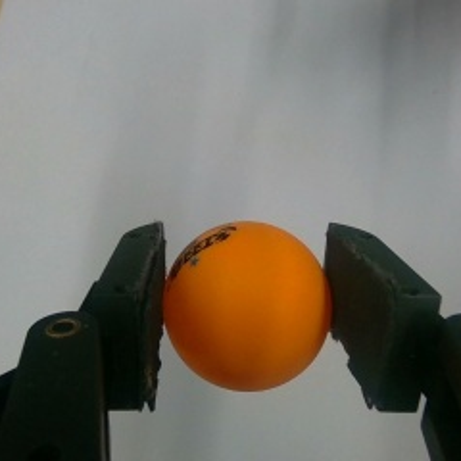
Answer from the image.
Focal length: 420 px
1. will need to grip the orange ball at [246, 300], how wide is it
0.034 m
